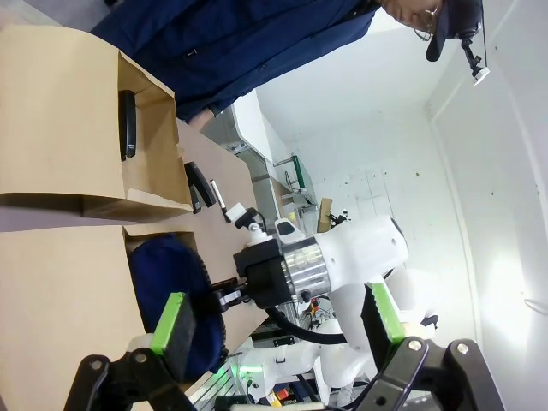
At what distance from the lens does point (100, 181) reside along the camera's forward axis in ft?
1.057

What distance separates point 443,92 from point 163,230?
3.610 m

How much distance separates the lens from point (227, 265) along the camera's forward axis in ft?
2.684

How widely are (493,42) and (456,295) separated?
2.762 metres

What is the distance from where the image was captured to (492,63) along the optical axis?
202.6cm

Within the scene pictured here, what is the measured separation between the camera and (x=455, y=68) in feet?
8.681

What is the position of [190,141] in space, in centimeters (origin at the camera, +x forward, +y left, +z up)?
(78.4, 21.9, 18.0)

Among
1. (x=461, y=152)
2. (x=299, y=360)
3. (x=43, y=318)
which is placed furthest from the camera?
(x=461, y=152)

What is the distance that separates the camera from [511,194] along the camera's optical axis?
221.4cm

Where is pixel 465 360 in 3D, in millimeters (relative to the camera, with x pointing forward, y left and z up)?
(78, -62, -48)

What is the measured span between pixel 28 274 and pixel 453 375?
310mm

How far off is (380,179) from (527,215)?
1863 millimetres

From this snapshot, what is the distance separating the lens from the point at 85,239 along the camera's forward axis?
0.285m

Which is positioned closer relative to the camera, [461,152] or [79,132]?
[79,132]

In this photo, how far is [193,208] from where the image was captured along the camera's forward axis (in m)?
0.709

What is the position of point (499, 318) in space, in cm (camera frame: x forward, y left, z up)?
(249.4, -235.8, -112.8)

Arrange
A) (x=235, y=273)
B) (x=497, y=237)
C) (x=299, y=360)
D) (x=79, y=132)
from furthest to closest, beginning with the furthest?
(x=497, y=237), (x=299, y=360), (x=235, y=273), (x=79, y=132)

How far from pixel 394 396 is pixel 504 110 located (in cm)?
294.2

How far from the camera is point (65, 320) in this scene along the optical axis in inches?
9.24

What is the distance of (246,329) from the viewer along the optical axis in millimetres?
812

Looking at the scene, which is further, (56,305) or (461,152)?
(461,152)

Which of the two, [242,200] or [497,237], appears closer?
[242,200]
